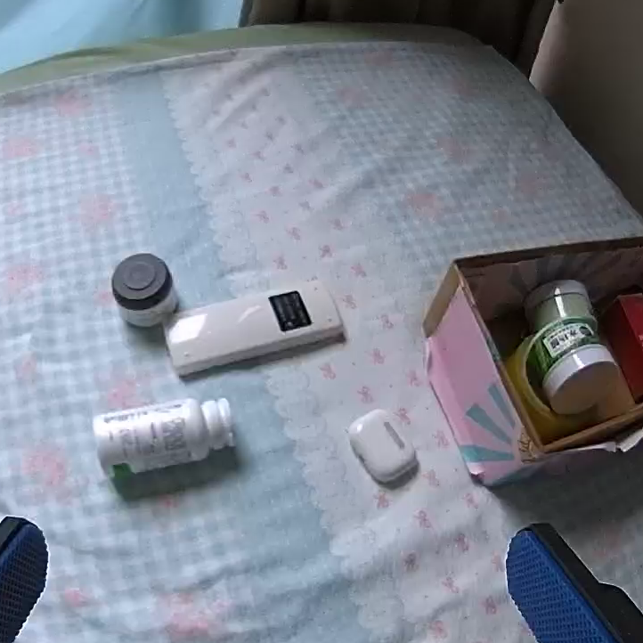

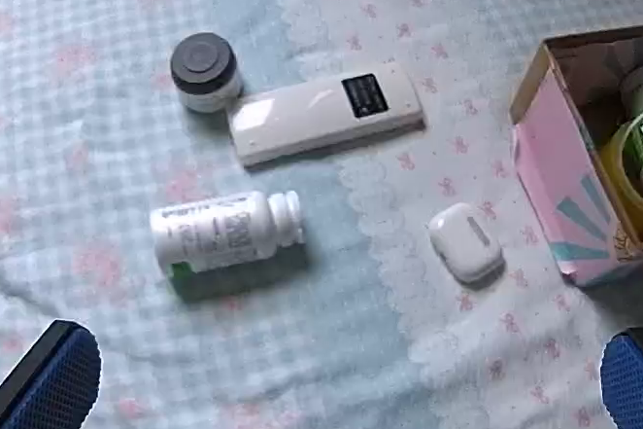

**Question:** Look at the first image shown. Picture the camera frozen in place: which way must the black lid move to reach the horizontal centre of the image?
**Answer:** right

